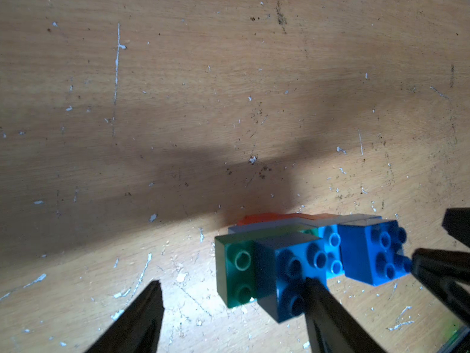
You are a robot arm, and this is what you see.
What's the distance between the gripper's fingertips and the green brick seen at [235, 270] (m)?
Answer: 0.009 m.
